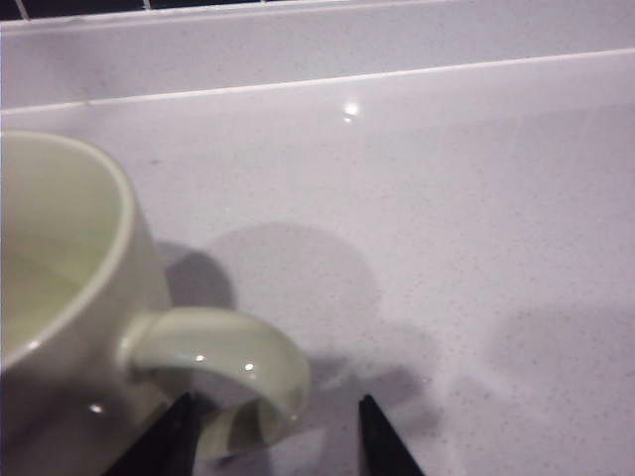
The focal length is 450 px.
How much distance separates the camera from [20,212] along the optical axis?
0.443ft

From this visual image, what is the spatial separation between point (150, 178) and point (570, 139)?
0.262m

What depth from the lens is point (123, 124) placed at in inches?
12.04

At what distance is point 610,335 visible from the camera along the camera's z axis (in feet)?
0.606

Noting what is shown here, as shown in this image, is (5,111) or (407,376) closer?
(407,376)

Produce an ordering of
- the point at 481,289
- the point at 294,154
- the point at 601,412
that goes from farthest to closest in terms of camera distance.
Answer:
1. the point at 294,154
2. the point at 481,289
3. the point at 601,412

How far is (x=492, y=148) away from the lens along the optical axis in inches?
11.19

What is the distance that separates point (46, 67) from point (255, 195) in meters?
0.184

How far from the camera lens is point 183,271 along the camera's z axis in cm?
20.9

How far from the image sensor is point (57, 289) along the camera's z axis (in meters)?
0.156

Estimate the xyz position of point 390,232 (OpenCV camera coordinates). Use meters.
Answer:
(0.034, -0.002, 0.229)

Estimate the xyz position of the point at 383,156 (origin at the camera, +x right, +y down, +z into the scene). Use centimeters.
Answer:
(3.7, -5.0, 27.9)

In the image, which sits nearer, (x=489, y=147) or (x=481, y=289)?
(x=481, y=289)

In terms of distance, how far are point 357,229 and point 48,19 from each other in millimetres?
249

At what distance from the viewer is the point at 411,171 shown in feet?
0.878

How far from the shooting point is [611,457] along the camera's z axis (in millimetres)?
150

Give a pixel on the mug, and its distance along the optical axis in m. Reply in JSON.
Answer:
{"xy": [60, 268], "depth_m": 0.150}

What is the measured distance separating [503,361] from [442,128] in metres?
0.174
